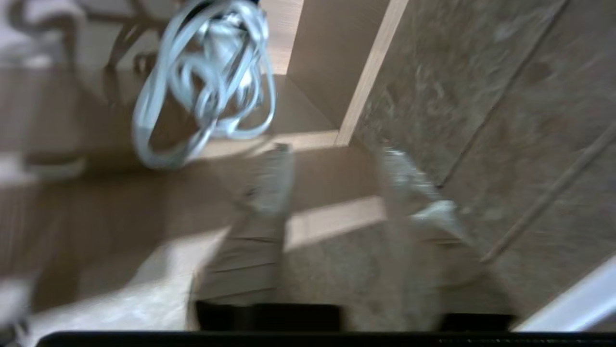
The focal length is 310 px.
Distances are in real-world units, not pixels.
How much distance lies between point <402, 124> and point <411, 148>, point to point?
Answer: About 2.8 centimetres apart.
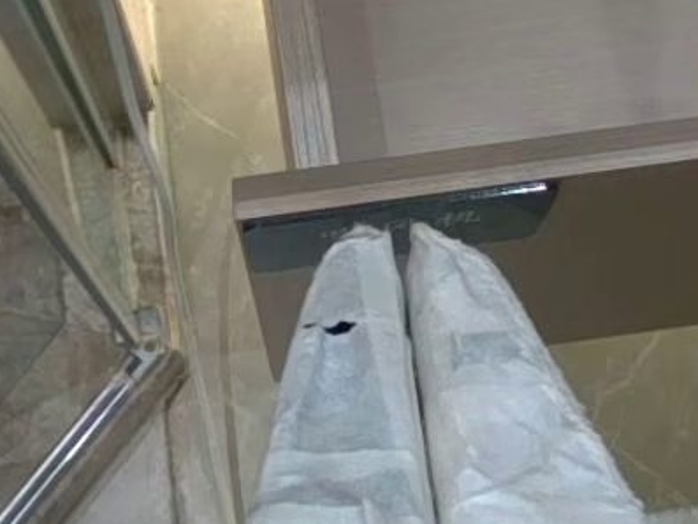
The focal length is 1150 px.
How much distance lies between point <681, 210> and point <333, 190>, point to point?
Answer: About 5.4 centimetres apart.
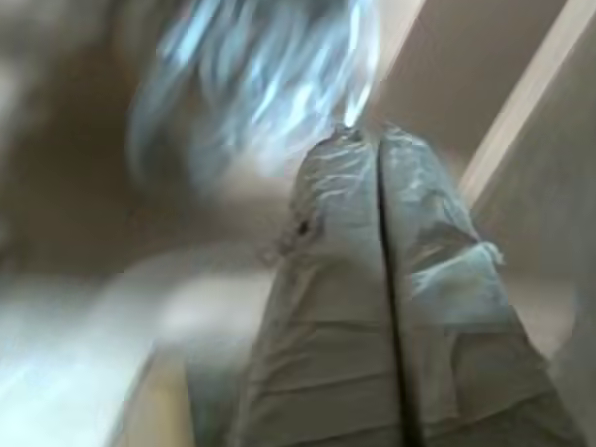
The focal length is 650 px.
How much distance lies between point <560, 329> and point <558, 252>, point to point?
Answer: About 4.6 centimetres apart.
